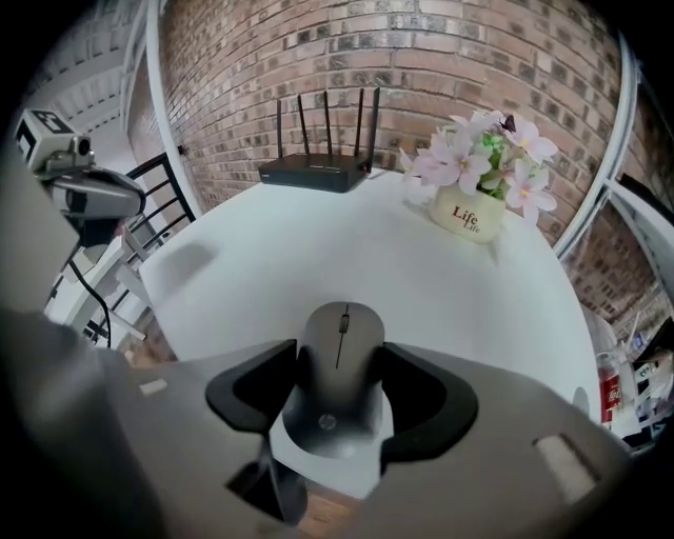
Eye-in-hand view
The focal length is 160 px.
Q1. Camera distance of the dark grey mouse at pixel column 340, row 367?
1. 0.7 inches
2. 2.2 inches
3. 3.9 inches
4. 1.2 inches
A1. 3. 3.9 inches

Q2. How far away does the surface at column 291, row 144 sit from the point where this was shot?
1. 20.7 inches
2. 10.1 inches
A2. 1. 20.7 inches

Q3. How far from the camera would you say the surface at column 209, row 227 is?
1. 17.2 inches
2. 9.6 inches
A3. 2. 9.6 inches

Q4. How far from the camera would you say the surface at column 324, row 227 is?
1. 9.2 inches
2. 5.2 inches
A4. 1. 9.2 inches

